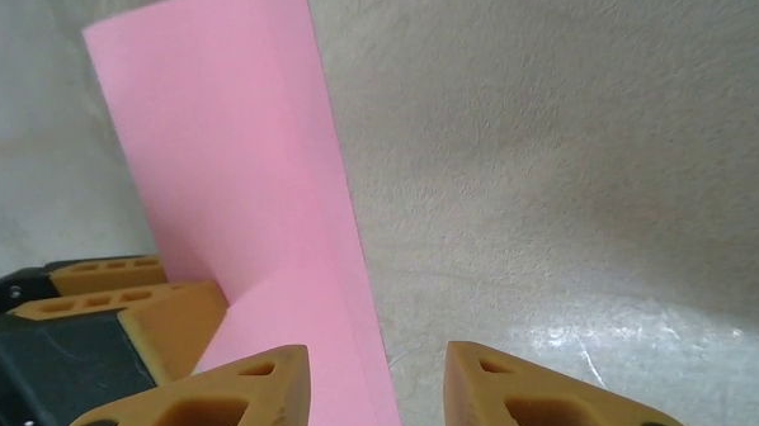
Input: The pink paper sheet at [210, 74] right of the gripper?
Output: nope
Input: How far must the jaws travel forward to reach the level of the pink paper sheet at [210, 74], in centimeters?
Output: 10.5 cm forward.
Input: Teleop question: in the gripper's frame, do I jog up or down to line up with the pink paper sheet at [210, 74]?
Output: Up.
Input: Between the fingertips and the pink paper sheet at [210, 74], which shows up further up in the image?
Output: The pink paper sheet at [210, 74].
